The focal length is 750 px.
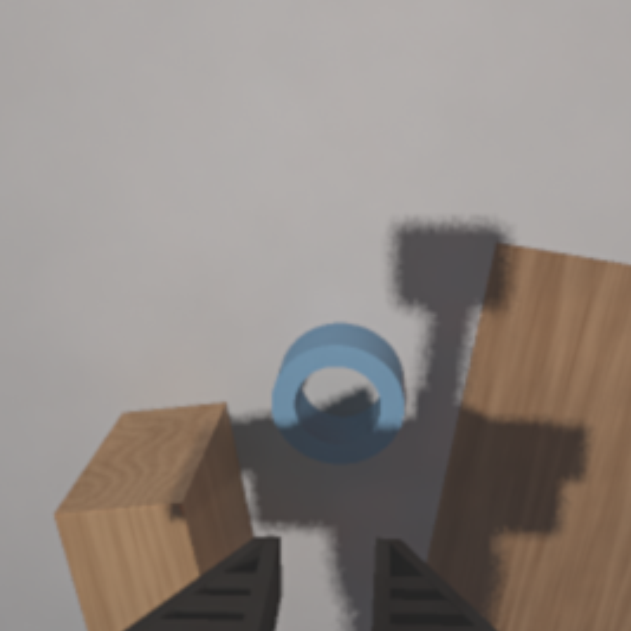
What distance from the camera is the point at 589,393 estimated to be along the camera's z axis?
29.0 centimetres

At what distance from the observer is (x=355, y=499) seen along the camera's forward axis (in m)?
0.323

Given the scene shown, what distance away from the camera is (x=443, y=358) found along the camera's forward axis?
0.958 ft

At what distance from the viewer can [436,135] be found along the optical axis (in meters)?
0.257

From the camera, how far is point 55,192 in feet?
0.927

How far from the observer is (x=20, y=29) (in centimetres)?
25.9

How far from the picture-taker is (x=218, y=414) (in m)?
0.302

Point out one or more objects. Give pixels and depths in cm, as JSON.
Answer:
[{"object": "block", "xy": [152, 514], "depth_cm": 25.7}]
